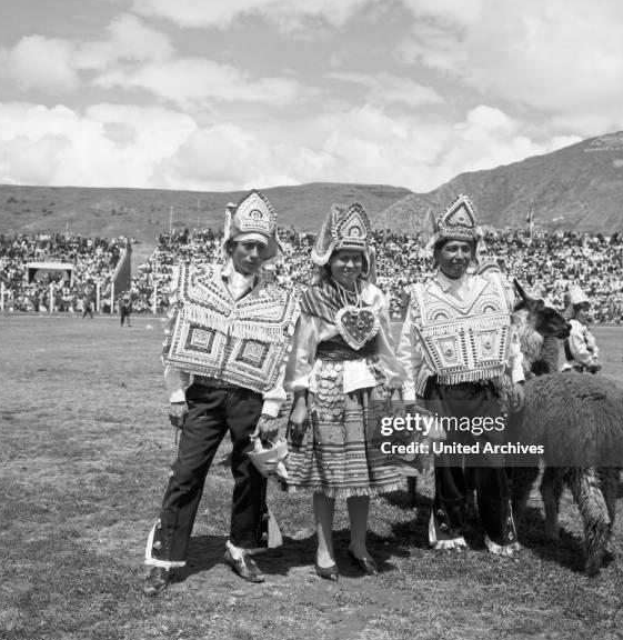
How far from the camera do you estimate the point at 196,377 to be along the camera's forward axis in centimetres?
445

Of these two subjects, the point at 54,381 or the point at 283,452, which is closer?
the point at 283,452

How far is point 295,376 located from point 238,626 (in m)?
1.47

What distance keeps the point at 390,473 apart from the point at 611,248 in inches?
2109

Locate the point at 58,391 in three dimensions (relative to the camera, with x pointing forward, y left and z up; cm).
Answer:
(1238, 434, -123)

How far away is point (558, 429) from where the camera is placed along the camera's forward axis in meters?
4.78

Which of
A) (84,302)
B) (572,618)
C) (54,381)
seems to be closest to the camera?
(572,618)

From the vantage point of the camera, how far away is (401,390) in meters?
4.77

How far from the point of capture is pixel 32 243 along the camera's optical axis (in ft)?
198

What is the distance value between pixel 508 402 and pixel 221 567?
2250mm

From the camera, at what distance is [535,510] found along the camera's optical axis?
20.4 ft

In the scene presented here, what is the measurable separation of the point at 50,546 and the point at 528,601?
3.14 m

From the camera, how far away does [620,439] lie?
463 cm

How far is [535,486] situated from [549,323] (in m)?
1.93

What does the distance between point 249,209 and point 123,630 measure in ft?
8.16

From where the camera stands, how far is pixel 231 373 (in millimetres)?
4378

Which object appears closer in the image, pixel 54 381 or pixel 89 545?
pixel 89 545

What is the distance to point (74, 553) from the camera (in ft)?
15.8

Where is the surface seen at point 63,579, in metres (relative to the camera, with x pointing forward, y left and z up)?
(4.34, 1.49, -1.56)

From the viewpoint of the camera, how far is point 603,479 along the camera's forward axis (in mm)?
4646

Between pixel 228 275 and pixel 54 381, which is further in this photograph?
pixel 54 381

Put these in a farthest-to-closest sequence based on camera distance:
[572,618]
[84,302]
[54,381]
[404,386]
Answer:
[84,302]
[54,381]
[404,386]
[572,618]

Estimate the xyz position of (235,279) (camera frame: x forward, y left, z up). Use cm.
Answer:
(460, 48, 26)
